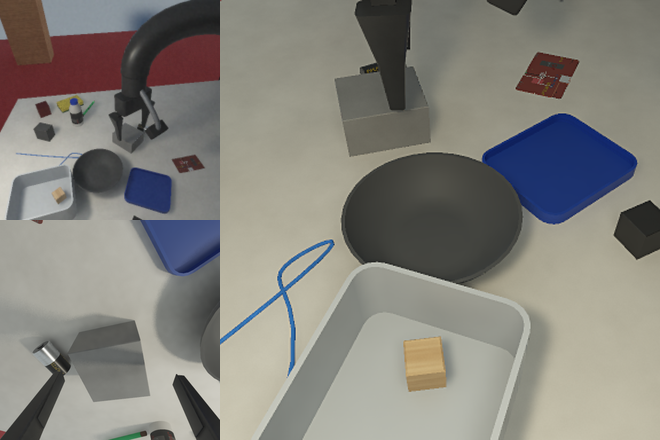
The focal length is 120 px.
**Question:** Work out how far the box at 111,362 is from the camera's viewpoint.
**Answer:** 130 millimeters

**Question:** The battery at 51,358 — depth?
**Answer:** 164 millimeters

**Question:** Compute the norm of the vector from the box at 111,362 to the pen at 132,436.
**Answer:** 272 millimeters

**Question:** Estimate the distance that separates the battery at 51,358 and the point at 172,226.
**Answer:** 192 millimeters

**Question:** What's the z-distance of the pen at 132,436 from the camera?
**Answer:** 289 millimeters

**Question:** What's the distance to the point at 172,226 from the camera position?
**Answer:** 108 millimeters

